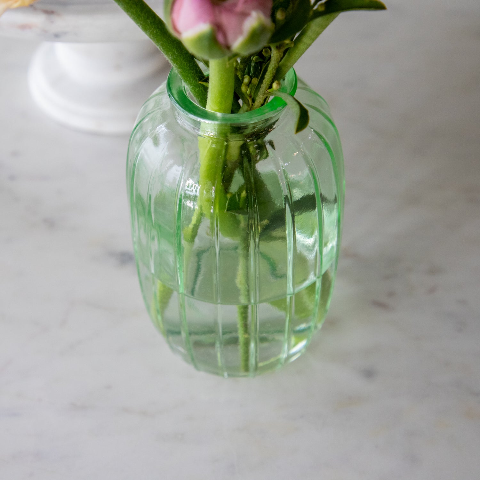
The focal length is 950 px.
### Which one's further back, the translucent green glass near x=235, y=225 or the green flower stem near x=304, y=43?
the translucent green glass

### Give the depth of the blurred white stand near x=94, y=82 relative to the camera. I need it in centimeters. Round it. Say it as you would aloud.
sixty-three centimetres

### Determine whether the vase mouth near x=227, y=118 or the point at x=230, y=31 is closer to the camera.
the point at x=230, y=31

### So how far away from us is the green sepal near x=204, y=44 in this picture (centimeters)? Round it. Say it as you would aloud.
thirty centimetres

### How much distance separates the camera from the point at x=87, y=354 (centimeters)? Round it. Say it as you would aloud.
fifty-two centimetres

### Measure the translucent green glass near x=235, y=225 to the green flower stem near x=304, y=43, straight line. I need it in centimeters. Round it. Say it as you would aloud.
nine centimetres

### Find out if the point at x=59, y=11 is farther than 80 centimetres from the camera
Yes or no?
no

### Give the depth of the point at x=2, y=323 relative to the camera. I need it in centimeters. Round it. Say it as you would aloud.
fifty-three centimetres

